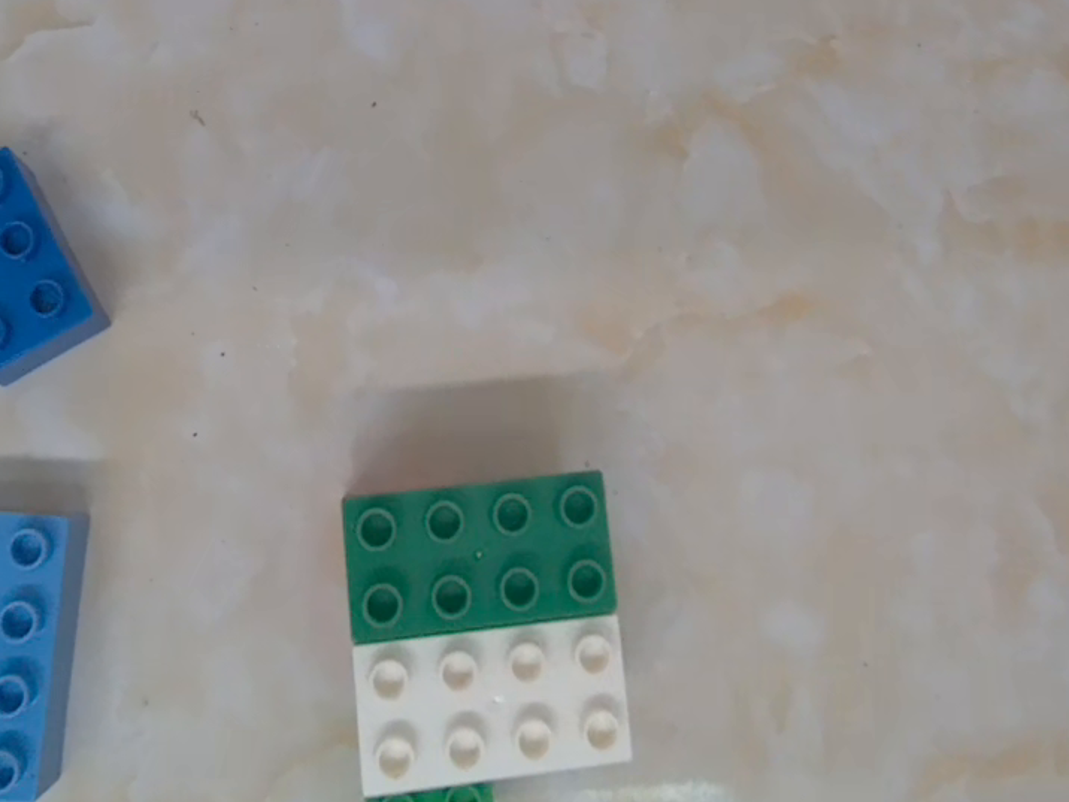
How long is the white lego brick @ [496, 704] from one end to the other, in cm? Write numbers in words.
six centimetres
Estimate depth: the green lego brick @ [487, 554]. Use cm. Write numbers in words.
twenty-four centimetres
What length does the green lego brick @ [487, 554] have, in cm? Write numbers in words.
six centimetres
